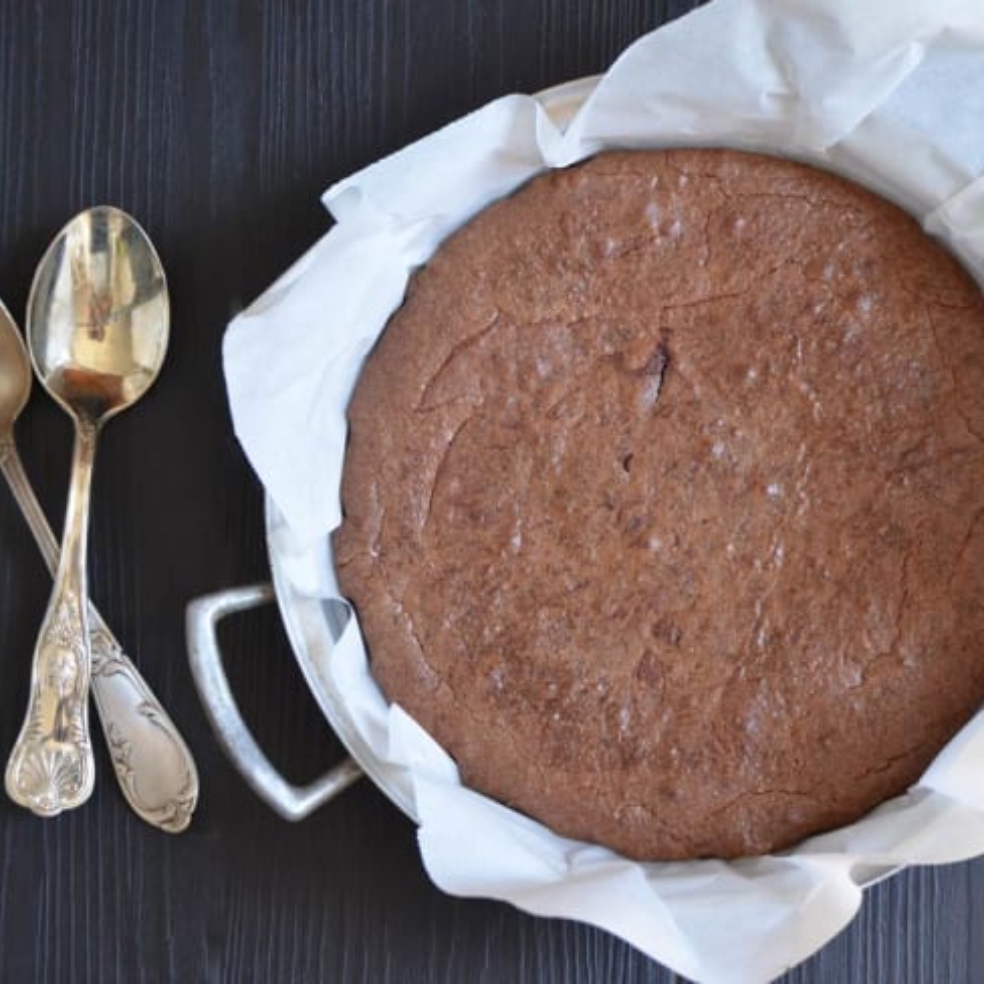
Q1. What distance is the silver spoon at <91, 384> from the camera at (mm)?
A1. That's 656 mm.

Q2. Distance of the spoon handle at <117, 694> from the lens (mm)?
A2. Looks like 656 mm.

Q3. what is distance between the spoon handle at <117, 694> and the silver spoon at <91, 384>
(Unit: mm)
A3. About 102 mm.

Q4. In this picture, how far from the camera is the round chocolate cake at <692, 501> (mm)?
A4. Somewhere near 616 mm.

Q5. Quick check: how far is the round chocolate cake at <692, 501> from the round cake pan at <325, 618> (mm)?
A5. Straight line: 121 mm.

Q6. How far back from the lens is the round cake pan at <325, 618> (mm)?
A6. It's roughly 630 mm from the lens.

